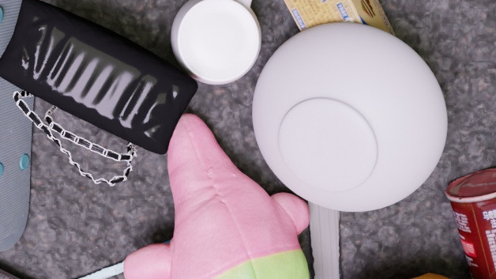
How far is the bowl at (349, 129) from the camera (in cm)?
63.1
